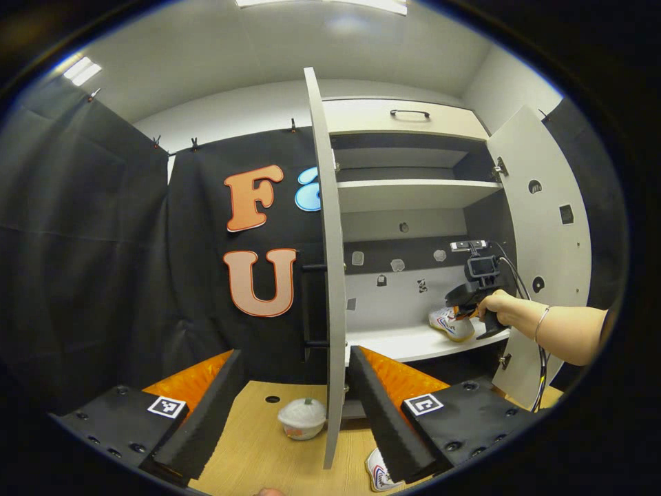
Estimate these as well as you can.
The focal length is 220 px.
### Could you estimate how far pixel <355, 364> is from the camera? Reply in plain English.
Pixel <355, 364> is at a depth of 13.2 cm.

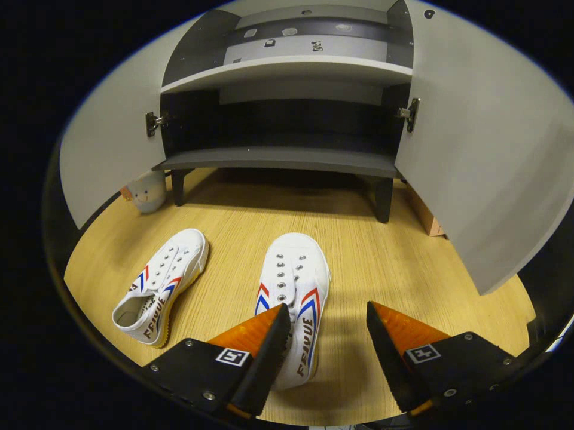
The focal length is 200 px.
### Could you estimate how far the shoe cabinet at <281, 159> is from the camera? Reply in plain English.
The shoe cabinet at <281, 159> is at a depth of 29.3 cm.

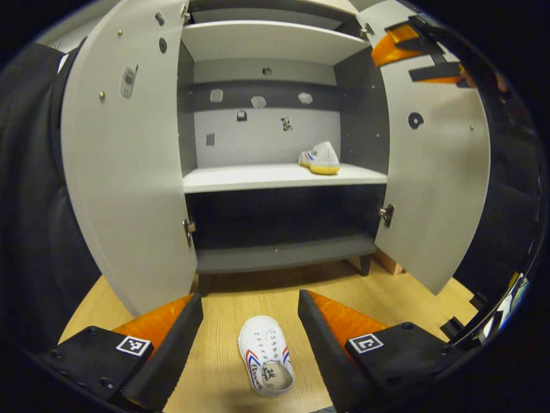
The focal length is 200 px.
### Could you estimate how far pixel <151, 68> is from the camera? Reply in plain English.
Pixel <151, 68> is at a depth of 17.3 cm.

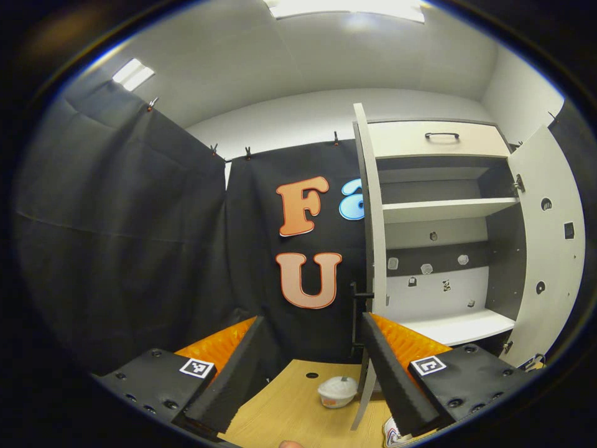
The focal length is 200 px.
### Could you estimate how far pixel <214, 285> is from the camera? Reply in plain English.
Pixel <214, 285> is at a depth of 80.9 cm.

